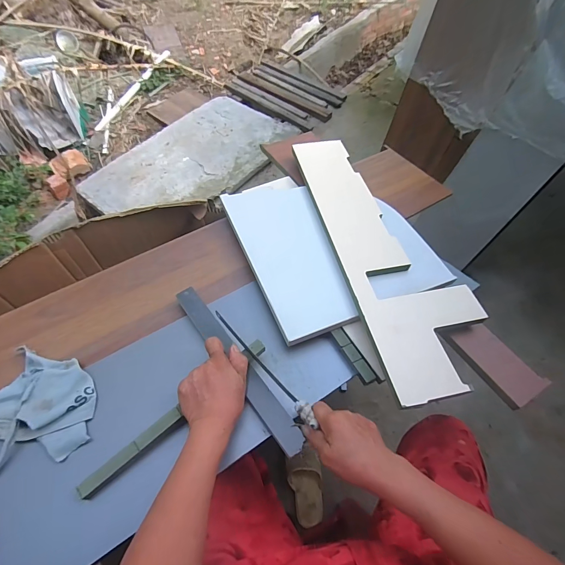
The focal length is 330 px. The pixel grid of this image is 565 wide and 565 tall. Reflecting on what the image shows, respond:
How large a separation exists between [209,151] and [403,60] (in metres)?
0.956

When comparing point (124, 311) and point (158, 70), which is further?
point (158, 70)

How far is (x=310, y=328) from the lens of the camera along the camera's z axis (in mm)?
515

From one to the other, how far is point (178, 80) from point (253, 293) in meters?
2.139

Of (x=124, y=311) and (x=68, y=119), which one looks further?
(x=68, y=119)

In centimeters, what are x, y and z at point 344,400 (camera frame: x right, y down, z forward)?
(18.5, 35.0, 98.6)

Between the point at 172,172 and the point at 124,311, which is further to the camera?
the point at 172,172

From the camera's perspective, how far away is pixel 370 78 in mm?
2173

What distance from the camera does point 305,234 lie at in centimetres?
64.2

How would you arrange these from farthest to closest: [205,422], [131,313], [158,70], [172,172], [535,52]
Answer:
[158,70]
[172,172]
[535,52]
[131,313]
[205,422]

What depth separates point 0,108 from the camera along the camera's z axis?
4.879ft

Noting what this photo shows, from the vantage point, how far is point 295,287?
56.5 centimetres

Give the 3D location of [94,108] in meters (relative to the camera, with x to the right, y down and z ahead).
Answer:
(-1.093, -1.011, 1.937)

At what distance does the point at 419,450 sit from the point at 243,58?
259.5 cm

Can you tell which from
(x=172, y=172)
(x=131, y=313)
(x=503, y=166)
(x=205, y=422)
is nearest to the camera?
(x=205, y=422)

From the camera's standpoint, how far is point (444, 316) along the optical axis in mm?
508

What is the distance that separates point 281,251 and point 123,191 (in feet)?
3.801

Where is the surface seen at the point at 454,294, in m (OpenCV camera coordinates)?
(0.275, 0.020, 0.532)

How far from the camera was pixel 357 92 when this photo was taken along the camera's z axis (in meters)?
2.056

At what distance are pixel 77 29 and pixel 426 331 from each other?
279.4cm

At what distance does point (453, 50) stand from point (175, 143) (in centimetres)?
124.2

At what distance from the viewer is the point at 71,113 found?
166.7cm

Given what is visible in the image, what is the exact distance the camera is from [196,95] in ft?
6.709
